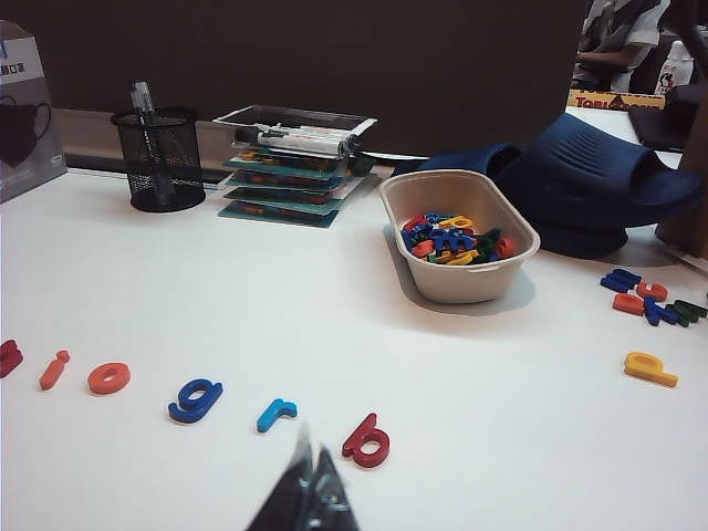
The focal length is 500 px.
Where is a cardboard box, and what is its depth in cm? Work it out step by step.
Location: (30, 146)
Opposite edges: (33, 37), (33, 187)
Span in pixels = 187 - 37 = 150 px
Physical span ≈ 17.9 cm
Distance = focal length · physical span / span in pixels = 500 · 17.9 / 150 = 59.7 cm
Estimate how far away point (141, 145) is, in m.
0.546
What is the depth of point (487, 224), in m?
0.500
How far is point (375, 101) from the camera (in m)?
0.682
